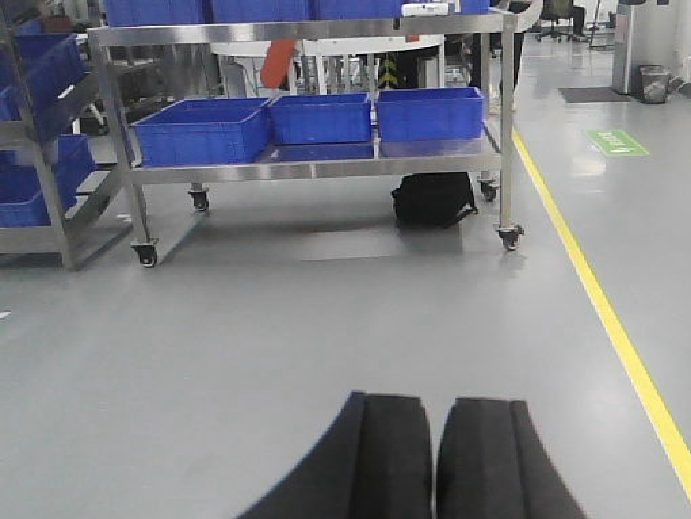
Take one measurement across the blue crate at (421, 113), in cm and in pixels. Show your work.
Actual size ≈ 42.9 cm
Edges: (378, 115), (483, 112)
Size in the image = sqrt((483 - 378)^2 + (115 - 112)^2) = 105 px
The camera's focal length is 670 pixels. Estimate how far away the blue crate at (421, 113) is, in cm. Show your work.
Depth = focal length * actual size / size in the image = 670 * 42.9 / 105 = 273.7 cm
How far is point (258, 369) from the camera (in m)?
1.860
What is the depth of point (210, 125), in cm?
242.7
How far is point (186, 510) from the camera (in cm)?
137.5
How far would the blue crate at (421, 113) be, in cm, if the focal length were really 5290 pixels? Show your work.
Depth = focal length * actual size / size in the image = 5290 * 42.9 / 105 = 2161.3 cm
